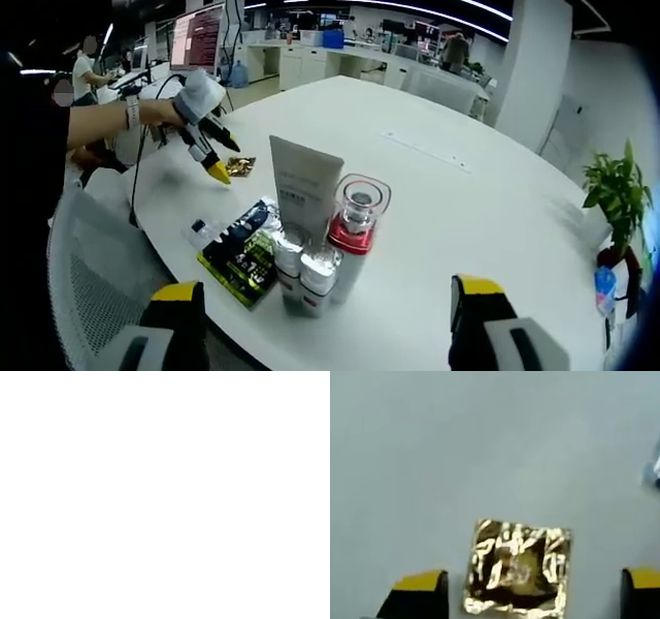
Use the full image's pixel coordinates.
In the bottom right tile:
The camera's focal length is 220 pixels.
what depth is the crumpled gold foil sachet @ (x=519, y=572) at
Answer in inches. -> 5.2 inches, roughly.
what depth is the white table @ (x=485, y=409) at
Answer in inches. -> 8.1 inches, roughly.
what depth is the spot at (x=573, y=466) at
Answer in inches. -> 6.4 inches, roughly.
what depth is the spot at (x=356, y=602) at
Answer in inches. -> 5.2 inches, roughly.
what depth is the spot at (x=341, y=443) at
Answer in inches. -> 8.7 inches, roughly.
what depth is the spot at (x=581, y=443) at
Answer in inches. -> 6.7 inches, roughly.
